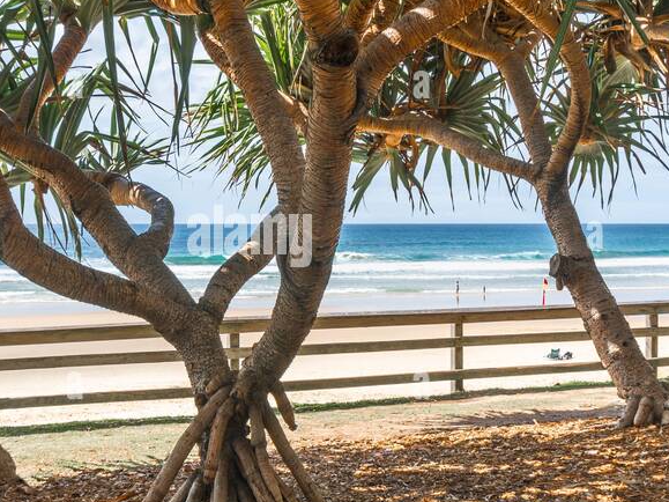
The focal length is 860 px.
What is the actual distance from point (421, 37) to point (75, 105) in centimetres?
217

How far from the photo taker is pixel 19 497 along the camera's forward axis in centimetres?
363

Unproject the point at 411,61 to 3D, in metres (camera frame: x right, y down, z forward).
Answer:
(0.45, -1.12, 5.24)

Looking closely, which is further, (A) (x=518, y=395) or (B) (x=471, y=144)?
(A) (x=518, y=395)

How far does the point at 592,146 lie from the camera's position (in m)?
6.21

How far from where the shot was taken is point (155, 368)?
12.7 metres

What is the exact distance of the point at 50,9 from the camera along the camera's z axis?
12.9 feet

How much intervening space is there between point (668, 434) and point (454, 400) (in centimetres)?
349

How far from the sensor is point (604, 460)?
4.30 meters

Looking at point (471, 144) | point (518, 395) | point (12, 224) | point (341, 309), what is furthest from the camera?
point (341, 309)

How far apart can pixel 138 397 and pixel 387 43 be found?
5.33m

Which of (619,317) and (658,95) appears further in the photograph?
(658,95)

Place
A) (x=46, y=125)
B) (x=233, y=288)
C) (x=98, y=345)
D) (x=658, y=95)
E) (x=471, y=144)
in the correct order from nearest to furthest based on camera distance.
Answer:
(x=233, y=288) < (x=46, y=125) < (x=471, y=144) < (x=658, y=95) < (x=98, y=345)

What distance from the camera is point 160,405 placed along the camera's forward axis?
30.1ft

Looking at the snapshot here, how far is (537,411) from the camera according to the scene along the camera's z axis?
7128mm

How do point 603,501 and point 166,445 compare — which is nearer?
point 603,501

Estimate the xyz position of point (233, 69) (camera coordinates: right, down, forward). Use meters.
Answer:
(-0.36, -0.65, 3.08)

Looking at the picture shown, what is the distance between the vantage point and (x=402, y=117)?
4858mm

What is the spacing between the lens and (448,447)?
4859mm

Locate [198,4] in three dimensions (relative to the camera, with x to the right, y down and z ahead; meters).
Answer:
(-0.48, -0.86, 3.00)

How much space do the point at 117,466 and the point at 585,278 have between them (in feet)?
9.69

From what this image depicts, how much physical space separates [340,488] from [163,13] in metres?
2.15

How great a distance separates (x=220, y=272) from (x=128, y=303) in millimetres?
450
